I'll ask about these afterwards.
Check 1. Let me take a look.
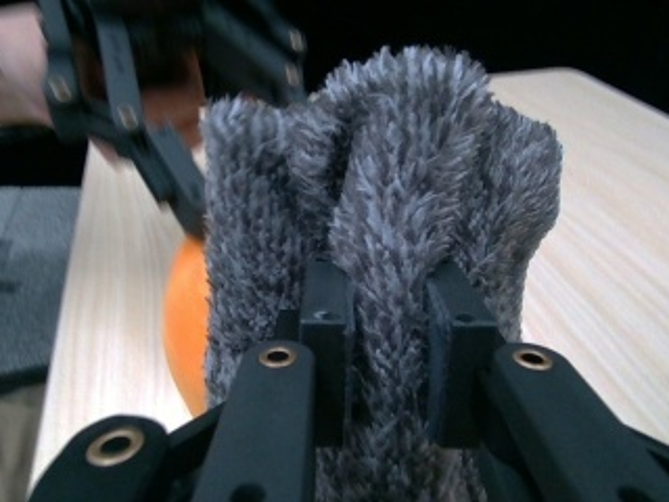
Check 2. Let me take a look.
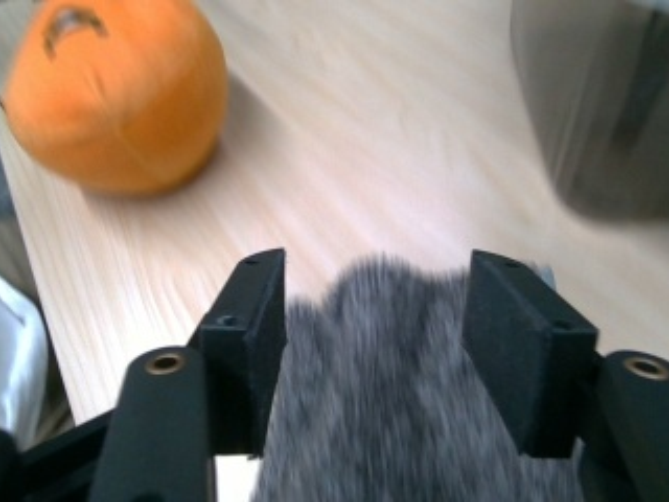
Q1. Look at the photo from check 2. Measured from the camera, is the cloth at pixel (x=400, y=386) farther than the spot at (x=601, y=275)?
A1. no

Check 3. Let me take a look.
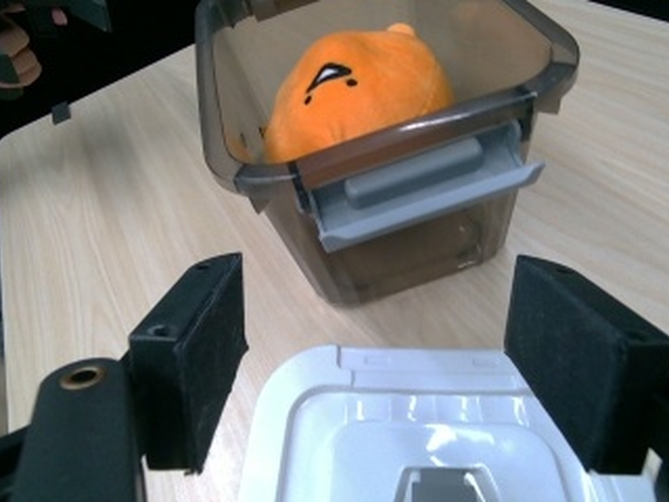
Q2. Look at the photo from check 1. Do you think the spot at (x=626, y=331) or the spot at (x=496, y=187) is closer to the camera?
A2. the spot at (x=496, y=187)

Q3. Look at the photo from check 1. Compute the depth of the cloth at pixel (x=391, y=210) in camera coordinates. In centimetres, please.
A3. 8.3 cm

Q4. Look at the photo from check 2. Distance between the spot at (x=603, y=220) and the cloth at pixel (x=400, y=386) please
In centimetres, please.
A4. 14.6 cm

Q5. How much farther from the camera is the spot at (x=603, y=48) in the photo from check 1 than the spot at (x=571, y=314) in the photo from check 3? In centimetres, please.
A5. 110.5 cm

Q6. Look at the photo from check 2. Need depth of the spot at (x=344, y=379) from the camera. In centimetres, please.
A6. 17.5 cm

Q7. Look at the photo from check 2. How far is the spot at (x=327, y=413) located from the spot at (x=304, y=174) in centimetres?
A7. 15.6 cm

